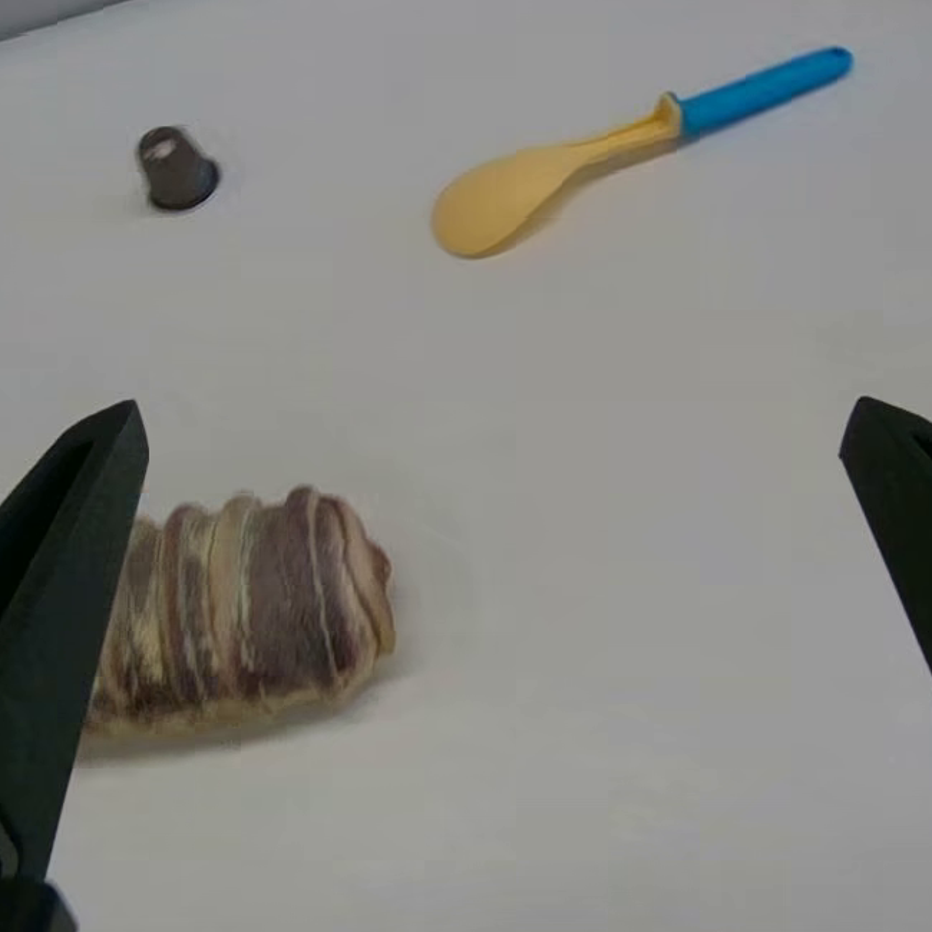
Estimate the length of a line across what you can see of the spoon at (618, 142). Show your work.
True size ≈ 14.2 cm
Edge pixels: (434, 235), (759, 72)
Apparent size = √((759 − 434)² + (235 − 72)²) = 364 px
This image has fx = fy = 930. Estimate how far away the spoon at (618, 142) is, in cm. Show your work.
Distance from the camera = focal length × true size ÷ apparent size = 930 × 14.2 ÷ 364 = 36.3 cm
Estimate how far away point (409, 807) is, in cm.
26.1
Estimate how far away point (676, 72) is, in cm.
38.3
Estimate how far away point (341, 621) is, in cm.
25.8
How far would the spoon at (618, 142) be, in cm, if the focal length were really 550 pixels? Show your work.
Distance from the camera = focal length × true size ÷ apparent size = 550 × 14.2 ÷ 364 = 21.5 cm
